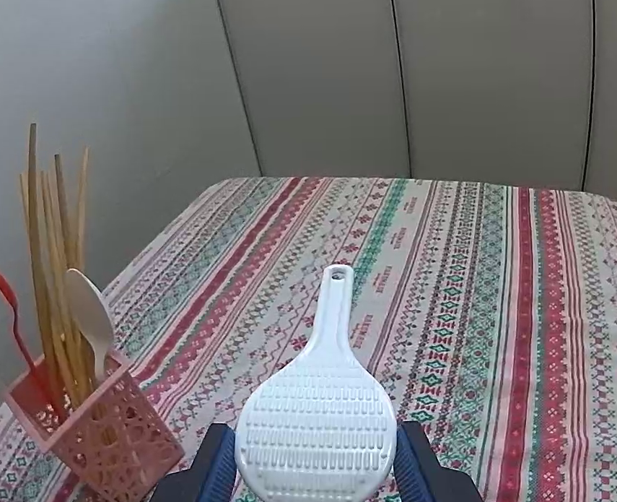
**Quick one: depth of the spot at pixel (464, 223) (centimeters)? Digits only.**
48.4

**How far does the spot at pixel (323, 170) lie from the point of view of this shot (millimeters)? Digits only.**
1113

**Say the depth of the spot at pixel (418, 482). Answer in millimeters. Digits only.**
87

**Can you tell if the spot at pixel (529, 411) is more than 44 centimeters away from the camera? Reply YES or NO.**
NO.

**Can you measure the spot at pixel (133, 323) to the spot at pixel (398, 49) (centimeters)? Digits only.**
75.3

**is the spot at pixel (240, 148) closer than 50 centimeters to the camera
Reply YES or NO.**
NO.

